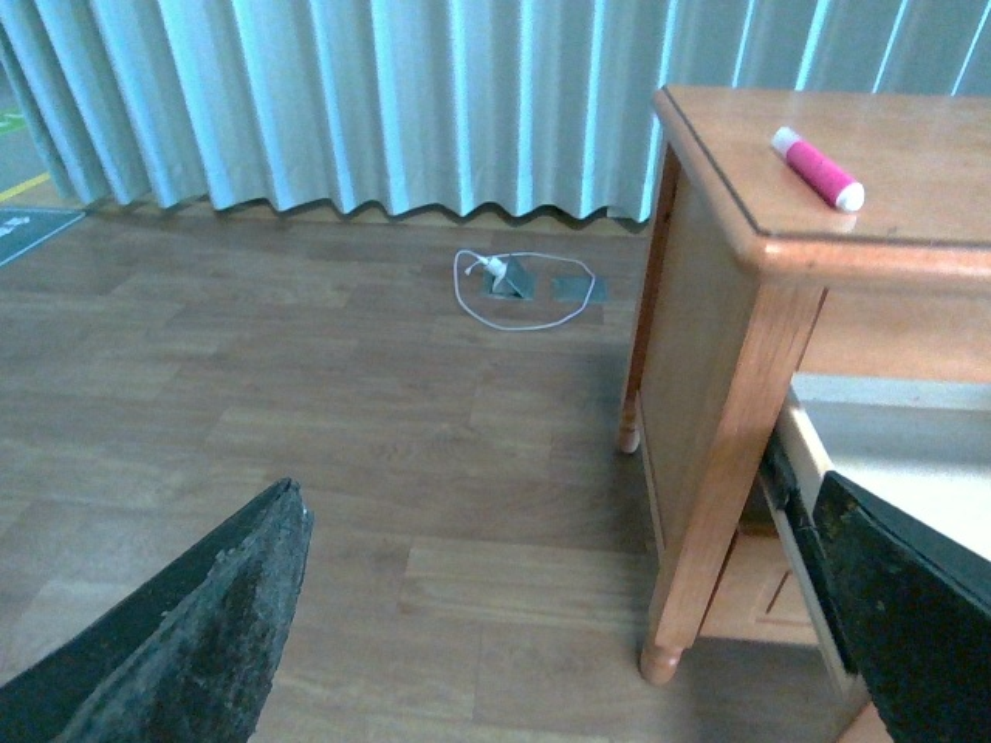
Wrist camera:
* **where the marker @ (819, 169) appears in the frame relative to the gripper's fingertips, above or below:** Above.
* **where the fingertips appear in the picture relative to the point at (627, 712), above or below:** Above.
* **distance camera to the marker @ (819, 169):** 15.2 in.
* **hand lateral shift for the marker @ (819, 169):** Right by 7.8 in.
